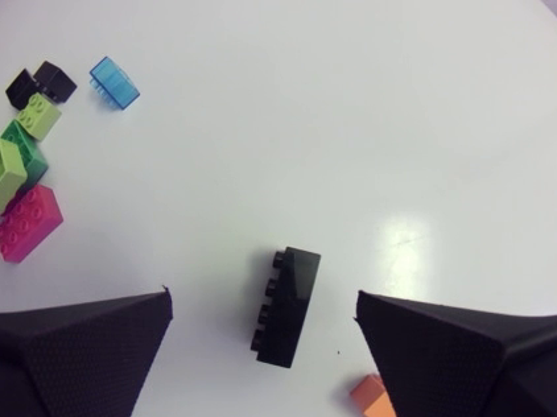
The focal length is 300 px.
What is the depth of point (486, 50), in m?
0.215
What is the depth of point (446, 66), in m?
0.209
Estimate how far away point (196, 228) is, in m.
0.188
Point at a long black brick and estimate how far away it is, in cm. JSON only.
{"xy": [283, 306], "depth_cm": 14.9}
